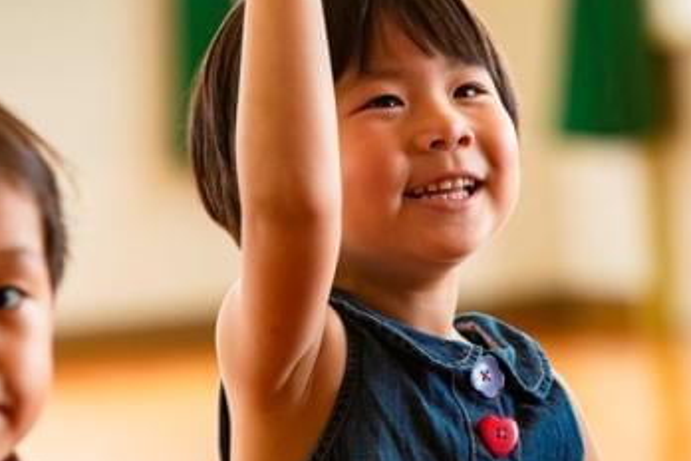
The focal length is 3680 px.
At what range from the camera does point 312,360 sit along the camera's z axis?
2.27 metres

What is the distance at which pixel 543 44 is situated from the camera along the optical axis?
1127 centimetres

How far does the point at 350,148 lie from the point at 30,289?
404 millimetres

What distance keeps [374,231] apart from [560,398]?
21cm

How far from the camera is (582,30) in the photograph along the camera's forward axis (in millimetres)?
10633

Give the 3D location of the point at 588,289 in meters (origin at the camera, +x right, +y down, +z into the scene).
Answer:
(0.75, 0.18, 11.35)

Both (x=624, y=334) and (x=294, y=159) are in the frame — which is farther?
(x=624, y=334)

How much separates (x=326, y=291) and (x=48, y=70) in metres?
8.47

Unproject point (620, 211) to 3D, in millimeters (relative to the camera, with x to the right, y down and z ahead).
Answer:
(828, -57, 11066)

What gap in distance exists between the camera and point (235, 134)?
2.29 metres

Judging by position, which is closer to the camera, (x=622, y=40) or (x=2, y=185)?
(x=2, y=185)

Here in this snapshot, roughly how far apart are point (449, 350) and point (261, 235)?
0.29 metres

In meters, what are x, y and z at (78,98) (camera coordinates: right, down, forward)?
(-0.77, -0.38, 10.66)

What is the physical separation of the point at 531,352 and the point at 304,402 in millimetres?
247

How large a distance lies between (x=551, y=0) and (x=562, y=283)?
3.04ft

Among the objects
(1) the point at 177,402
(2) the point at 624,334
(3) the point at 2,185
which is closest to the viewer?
(3) the point at 2,185

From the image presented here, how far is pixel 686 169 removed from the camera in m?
10.7

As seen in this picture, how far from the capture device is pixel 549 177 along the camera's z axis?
11.5m

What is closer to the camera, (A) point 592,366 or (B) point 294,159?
(B) point 294,159

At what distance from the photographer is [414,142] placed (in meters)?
2.34

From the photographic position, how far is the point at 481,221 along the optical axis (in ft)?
7.72

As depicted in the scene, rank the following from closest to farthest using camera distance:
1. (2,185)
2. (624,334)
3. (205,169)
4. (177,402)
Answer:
(2,185) < (205,169) < (177,402) < (624,334)

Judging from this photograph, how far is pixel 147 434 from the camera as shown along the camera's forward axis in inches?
333
